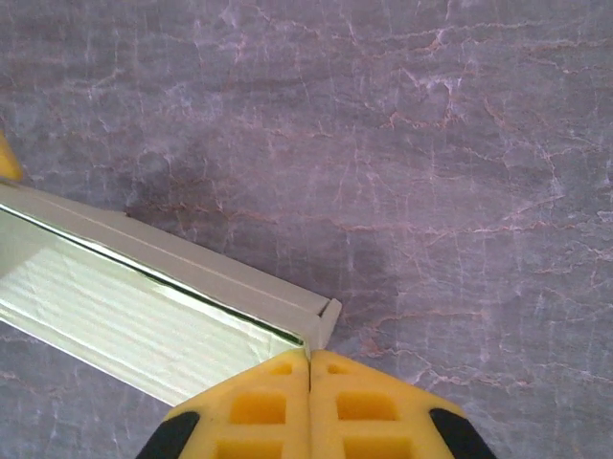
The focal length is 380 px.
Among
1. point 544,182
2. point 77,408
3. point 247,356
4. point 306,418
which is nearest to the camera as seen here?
point 306,418

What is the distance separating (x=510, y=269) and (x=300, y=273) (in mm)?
123

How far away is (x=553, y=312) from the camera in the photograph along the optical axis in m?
0.210

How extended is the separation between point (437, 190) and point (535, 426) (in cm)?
14.4

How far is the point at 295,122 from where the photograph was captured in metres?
0.234

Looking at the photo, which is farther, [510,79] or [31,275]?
[510,79]

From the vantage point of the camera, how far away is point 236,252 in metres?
0.235

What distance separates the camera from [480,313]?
0.706 feet

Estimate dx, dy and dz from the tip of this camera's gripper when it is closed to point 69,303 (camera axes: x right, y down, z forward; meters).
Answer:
(-0.088, -0.007, 0.042)

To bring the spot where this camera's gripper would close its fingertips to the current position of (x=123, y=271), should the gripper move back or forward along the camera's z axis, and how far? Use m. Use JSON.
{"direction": "forward", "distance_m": 0.039}

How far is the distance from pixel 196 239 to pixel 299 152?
0.280 ft

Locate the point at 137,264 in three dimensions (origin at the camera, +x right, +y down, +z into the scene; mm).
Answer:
(-60, 13, 128)

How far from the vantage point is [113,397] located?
0.787 feet

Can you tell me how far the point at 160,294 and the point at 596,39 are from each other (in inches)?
10.56

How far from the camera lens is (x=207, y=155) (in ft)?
0.789

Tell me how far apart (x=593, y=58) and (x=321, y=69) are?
0.518ft

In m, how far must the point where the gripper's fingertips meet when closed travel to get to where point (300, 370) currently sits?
0.015

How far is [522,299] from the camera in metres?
0.213

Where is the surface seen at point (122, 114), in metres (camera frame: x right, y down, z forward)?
(-0.126, -0.075, 0.249)

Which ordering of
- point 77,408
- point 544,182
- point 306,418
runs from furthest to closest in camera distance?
point 77,408 > point 544,182 > point 306,418

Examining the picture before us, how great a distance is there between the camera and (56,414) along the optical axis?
0.244 meters

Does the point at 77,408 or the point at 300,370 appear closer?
the point at 300,370

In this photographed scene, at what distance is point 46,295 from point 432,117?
0.212 meters

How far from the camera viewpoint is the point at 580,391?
0.207 meters

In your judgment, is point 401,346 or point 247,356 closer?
point 247,356

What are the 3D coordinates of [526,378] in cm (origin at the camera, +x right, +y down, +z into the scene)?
(12.2, 8.6, 21.0)

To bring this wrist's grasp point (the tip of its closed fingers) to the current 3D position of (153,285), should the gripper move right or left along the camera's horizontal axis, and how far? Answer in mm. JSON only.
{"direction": "left", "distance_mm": 55}
